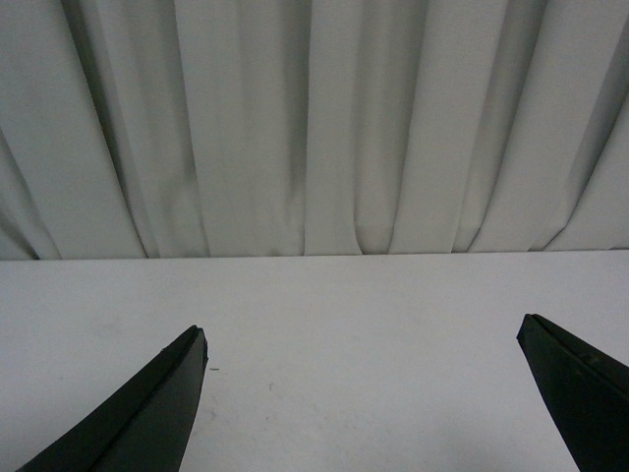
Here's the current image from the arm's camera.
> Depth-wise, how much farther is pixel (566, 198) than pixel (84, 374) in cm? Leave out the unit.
12.6
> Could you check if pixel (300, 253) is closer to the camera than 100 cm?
Yes
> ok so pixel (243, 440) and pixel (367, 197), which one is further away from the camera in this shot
pixel (367, 197)
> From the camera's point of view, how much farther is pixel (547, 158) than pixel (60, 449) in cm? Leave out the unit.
41.3
